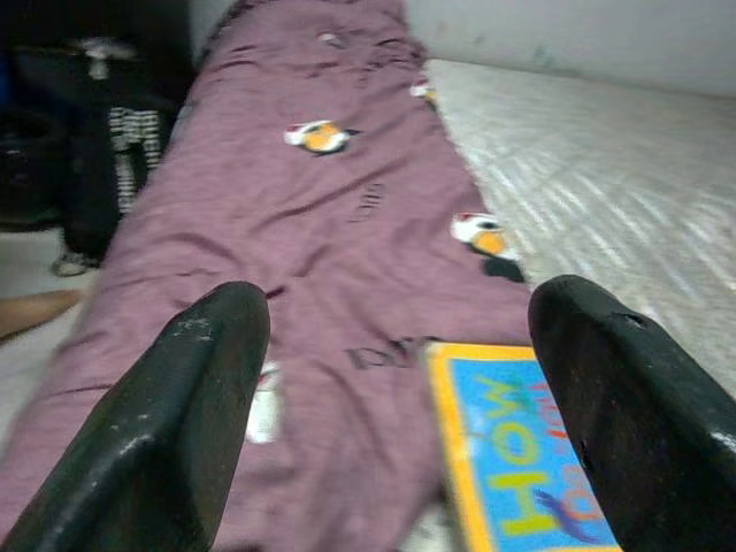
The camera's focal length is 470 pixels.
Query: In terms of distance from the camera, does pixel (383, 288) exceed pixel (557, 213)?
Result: No.
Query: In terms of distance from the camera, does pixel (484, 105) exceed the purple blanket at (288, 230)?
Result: Yes.
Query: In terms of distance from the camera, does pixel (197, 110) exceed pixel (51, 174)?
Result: No.
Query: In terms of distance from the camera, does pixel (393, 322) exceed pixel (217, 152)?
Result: No.
